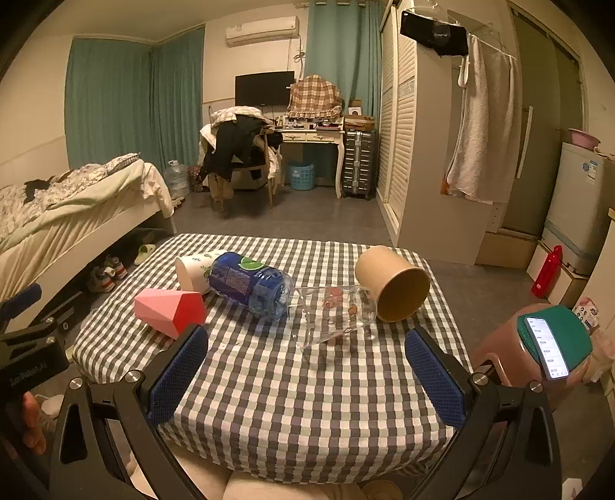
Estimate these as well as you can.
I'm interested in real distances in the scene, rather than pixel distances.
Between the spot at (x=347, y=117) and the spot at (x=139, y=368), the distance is 256.7 cm.
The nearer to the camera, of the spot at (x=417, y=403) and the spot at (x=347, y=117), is the spot at (x=417, y=403).
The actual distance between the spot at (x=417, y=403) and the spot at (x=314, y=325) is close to 16.4 cm.
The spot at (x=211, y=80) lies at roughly 228.1 cm from the camera.
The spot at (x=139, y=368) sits 21.2 cm from the camera.
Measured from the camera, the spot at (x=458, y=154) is 100.9 cm away.
